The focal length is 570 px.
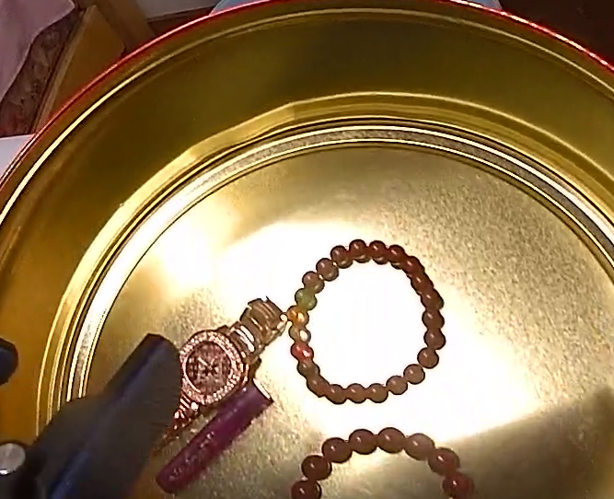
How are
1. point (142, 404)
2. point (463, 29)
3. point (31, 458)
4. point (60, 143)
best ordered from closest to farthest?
point (31, 458), point (142, 404), point (463, 29), point (60, 143)

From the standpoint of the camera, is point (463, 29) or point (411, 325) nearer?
point (463, 29)

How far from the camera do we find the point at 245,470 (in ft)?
0.68

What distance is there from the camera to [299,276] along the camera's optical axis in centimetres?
22.8

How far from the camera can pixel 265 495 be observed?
0.20m

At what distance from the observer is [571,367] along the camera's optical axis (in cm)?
18.5

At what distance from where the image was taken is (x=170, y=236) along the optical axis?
0.810ft

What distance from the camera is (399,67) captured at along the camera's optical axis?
20.5 centimetres

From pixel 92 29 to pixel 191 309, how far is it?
1090 mm

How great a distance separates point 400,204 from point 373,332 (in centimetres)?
5.4

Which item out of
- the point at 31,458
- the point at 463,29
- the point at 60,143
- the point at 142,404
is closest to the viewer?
the point at 31,458

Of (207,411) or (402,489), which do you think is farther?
(207,411)

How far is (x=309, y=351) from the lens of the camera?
0.22m

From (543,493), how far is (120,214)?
20.1cm

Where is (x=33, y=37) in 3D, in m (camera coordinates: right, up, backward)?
(-0.533, 0.373, -0.923)

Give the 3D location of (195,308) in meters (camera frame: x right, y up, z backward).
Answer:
(-0.047, -0.025, -0.235)

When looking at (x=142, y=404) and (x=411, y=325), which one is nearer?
(x=142, y=404)

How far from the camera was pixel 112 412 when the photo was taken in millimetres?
92

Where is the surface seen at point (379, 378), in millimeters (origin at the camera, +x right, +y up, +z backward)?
(26, -48, -204)

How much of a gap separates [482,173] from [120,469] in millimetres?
181

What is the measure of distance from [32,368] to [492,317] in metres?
0.18

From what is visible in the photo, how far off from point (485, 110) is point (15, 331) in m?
0.21

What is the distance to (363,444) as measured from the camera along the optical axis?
0.20m
